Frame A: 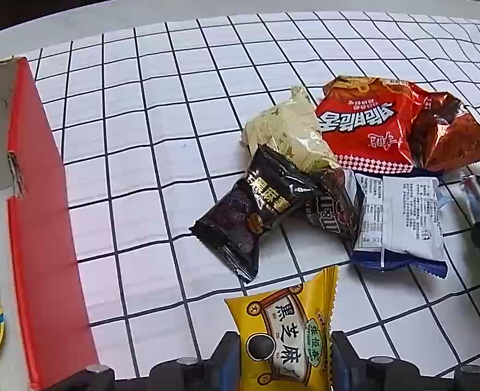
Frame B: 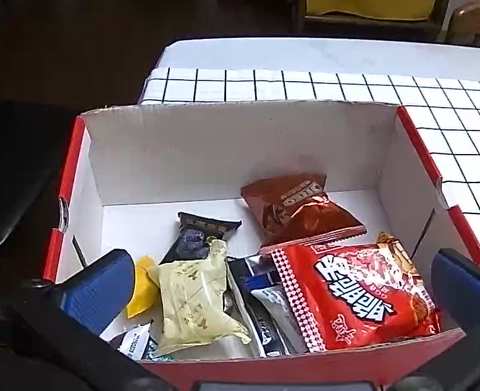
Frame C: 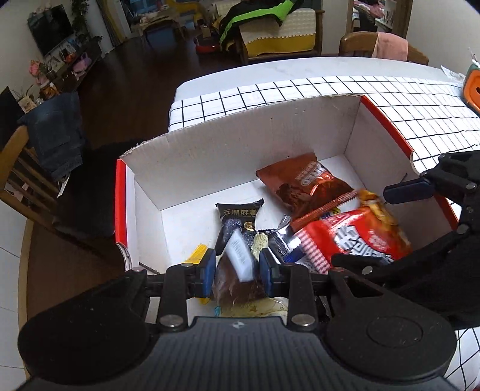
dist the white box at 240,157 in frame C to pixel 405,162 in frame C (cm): 18.0
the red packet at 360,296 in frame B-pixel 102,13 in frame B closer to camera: red packet at 360,296 in frame B
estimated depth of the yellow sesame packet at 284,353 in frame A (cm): 13.6
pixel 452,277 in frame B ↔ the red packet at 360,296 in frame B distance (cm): 19.7
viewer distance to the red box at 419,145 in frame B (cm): 34.6
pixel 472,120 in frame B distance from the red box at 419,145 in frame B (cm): 26.6
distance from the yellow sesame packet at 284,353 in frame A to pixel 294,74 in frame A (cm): 31.9
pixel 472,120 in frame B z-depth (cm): 54.8
